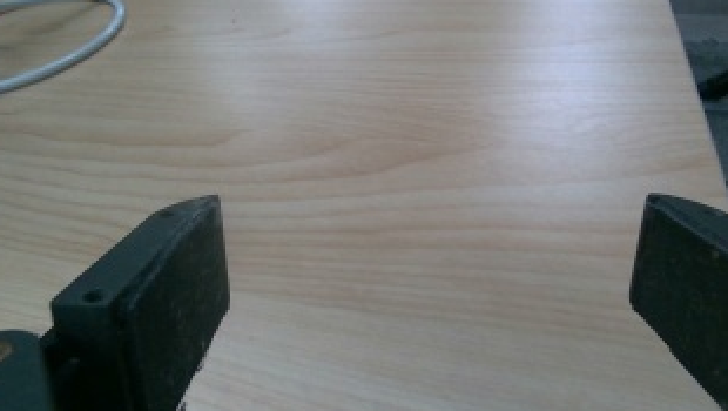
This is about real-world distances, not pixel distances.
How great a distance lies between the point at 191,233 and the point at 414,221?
0.114m

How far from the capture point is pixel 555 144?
0.209m

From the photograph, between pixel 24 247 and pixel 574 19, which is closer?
pixel 24 247

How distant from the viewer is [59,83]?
29.6 centimetres

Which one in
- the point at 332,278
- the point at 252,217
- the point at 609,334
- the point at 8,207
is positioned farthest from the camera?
the point at 8,207

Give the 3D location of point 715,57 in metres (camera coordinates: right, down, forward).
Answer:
(0.968, -0.408, 1.343)

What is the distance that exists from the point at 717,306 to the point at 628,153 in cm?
14.0

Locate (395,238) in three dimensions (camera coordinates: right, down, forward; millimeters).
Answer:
(12, 12, 186)

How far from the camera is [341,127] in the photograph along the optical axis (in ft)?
0.769

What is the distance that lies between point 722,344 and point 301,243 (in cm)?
13.9

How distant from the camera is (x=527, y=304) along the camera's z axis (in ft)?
0.526

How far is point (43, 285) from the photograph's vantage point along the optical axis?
0.191 metres

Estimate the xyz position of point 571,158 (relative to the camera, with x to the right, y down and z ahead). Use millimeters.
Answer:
(84, -19, 202)

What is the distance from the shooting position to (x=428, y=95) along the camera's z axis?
0.798 ft

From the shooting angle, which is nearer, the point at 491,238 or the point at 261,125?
the point at 491,238

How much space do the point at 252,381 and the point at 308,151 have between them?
10.4 cm

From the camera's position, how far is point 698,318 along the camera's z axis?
7.8cm

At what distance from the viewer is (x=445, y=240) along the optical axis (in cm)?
18.2

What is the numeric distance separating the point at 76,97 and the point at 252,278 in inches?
6.93

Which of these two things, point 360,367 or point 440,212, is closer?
point 360,367

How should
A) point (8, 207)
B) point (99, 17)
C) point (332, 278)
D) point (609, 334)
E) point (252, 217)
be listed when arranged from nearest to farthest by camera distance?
point (609, 334) < point (332, 278) < point (252, 217) < point (8, 207) < point (99, 17)

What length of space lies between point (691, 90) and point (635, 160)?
0.193 ft

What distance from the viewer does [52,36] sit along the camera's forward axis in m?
0.344
